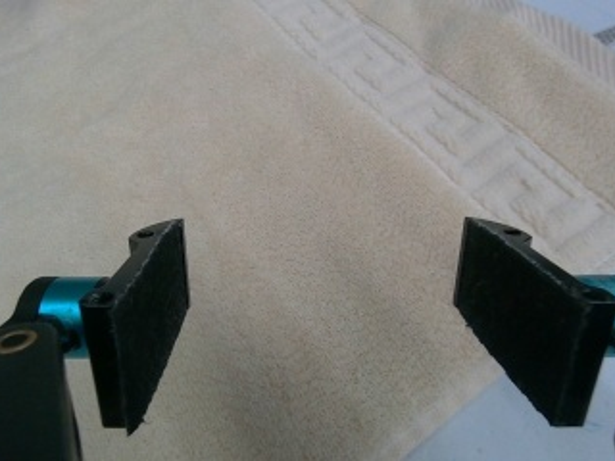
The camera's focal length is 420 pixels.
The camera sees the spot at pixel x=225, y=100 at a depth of 0.193 m.
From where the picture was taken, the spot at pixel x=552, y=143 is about 0.183 m away.
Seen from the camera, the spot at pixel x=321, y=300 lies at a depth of 0.147 m.
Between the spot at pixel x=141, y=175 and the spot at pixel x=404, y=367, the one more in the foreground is the spot at pixel x=404, y=367.
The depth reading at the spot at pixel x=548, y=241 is 0.161 m.
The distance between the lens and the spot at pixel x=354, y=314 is 0.145 m.
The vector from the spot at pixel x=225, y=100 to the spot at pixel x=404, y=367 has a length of 0.138 m.
